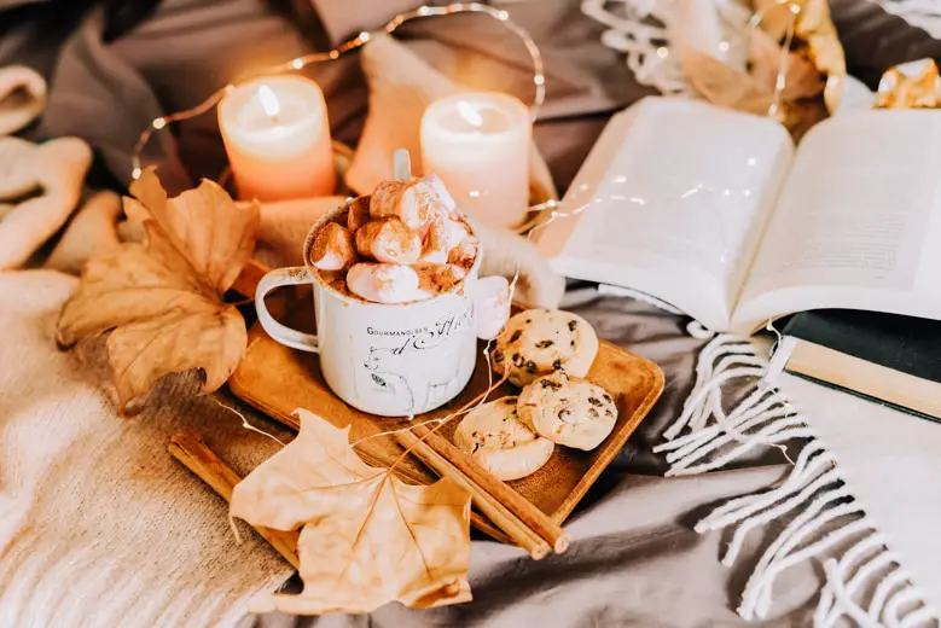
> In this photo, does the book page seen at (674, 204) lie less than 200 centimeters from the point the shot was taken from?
Yes.
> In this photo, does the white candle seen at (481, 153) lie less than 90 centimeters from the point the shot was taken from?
Yes.
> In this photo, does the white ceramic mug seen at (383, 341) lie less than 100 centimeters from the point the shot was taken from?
Yes.
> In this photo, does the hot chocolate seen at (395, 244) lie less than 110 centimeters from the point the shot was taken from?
Yes.
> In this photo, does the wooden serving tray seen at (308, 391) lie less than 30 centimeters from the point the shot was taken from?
No.
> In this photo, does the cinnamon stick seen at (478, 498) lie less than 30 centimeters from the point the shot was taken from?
No.
